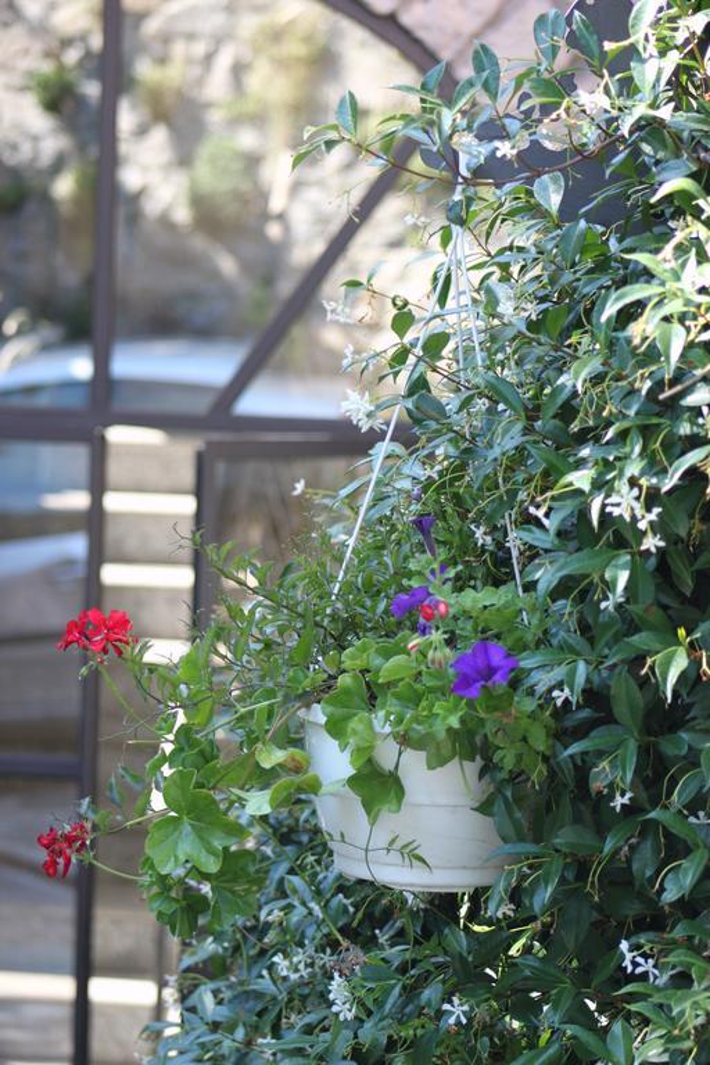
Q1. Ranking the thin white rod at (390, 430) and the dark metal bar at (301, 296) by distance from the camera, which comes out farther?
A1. the dark metal bar

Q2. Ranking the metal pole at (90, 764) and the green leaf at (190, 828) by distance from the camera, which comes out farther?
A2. the metal pole

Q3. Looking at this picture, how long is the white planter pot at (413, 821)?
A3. about 0.7 ft

